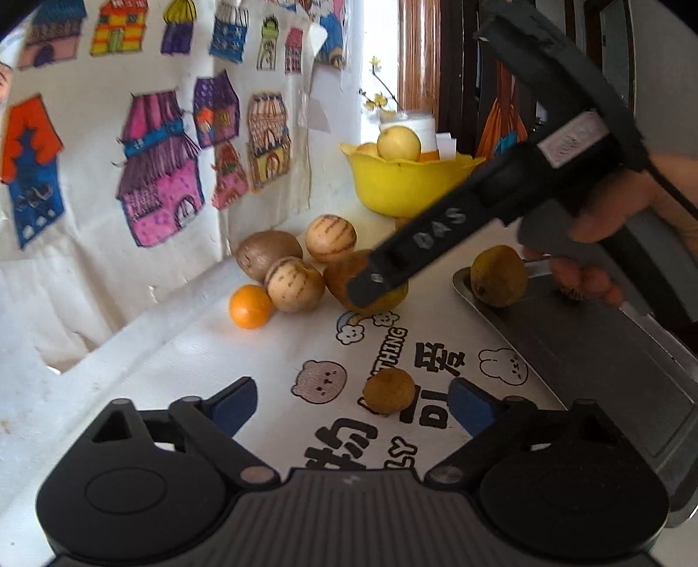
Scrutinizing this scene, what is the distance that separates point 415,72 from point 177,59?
448mm

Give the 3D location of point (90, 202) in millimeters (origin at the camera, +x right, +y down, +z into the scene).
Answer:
(-158, -60, 140)

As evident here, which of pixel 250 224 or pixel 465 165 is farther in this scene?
pixel 465 165

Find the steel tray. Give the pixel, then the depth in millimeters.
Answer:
(589, 349), 221 millimeters

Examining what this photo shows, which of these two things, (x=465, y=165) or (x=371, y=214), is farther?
(x=371, y=214)

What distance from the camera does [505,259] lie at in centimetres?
25.1

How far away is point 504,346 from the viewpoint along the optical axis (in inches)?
9.15

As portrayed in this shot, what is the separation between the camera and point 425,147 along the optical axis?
407mm

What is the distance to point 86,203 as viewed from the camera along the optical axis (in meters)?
0.138

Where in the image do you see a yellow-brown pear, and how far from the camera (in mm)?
(497,276), 245 mm

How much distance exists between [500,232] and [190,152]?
1.365 feet

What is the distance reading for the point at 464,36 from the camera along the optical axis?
0.562m

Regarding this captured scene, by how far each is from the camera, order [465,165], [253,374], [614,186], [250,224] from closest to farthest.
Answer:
[614,186] → [253,374] → [250,224] → [465,165]

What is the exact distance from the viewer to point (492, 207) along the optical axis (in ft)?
0.389

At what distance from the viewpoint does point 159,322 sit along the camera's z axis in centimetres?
21.4

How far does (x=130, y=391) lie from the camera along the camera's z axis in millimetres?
176

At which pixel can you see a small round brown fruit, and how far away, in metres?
[389, 391], 0.174 metres

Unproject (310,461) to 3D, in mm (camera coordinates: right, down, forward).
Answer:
(-22, 83, 153)

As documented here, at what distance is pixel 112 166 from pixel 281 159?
20.5cm

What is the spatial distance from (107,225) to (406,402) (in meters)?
0.214

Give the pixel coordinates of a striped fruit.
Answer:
(572, 293)
